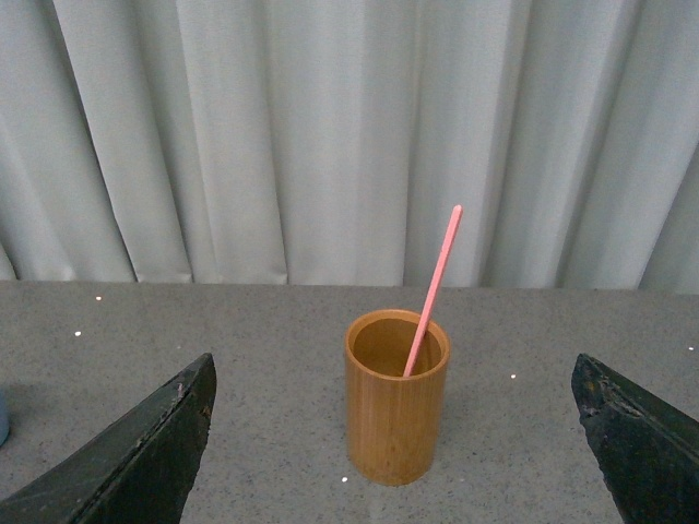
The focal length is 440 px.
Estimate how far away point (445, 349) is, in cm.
33.0
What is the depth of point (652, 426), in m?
0.08
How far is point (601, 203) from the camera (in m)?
0.63
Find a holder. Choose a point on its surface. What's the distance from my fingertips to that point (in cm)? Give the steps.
Where the fingertips would meet: at (383, 364), depth: about 10.0 cm
Holder: at (395, 407), depth: about 32.1 cm
Forward = object depth - fingertip depth = 32.1 - 10.0 = 22.1 cm
Right of the fingertips: about 2.6 cm
Down from the fingertips: about 8.1 cm
Straight-line distance = sqrt(forward^2 + right^2 + down^2) = sqrt(22.1^2 + 2.6^2 + 8.1^2) = 23.7 cm
